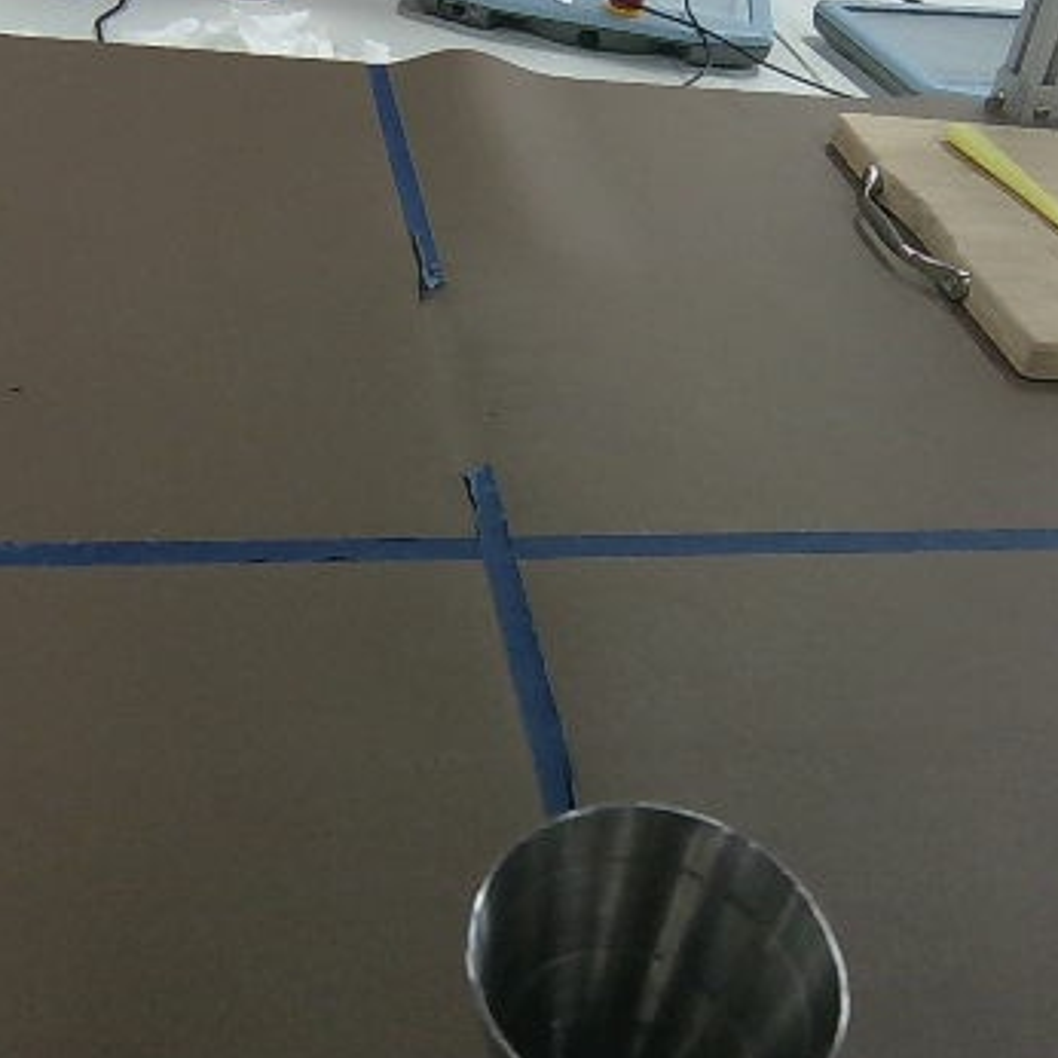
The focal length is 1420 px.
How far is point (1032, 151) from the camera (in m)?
0.746
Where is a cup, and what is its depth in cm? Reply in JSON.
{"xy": [637, 937], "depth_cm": 20.4}
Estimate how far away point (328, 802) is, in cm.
33.6
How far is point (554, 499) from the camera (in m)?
0.452
